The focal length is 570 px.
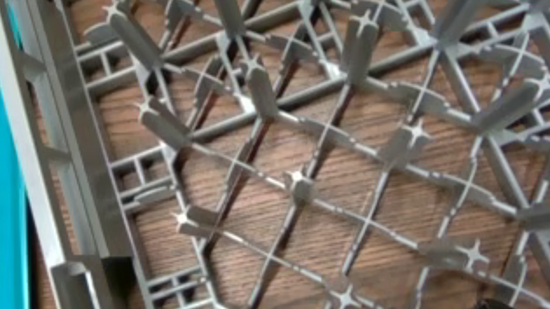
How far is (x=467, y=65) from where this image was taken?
0.336 metres

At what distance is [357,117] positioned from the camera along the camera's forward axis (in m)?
0.337

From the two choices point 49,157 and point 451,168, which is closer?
point 49,157

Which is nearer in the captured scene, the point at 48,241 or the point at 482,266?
the point at 48,241

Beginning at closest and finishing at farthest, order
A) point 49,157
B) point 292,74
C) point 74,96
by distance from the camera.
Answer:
1. point 49,157
2. point 74,96
3. point 292,74

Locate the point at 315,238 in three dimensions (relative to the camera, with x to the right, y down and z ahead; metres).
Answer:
(0.021, 0.047, 0.328)

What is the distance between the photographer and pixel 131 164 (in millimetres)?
330

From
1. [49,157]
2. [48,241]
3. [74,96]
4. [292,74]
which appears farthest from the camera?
[292,74]

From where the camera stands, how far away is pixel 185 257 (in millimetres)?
326

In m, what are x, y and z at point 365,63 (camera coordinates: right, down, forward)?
(0.046, -0.048, 0.303)

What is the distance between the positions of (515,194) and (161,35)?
0.218 m

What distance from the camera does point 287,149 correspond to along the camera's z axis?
337 millimetres

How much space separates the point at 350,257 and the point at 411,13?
0.144m

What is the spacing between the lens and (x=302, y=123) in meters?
0.328

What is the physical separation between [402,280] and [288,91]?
4.79 inches

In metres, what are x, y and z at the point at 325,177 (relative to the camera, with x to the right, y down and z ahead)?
(0.027, 0.013, 0.333)

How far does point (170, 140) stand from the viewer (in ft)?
1.015

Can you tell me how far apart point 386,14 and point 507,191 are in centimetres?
11.5

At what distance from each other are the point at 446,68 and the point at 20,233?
26.6cm

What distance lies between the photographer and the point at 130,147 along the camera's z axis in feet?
1.121

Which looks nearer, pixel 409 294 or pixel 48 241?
pixel 48 241

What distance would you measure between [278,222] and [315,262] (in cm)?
3.0

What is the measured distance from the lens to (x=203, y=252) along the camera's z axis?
1.058 ft
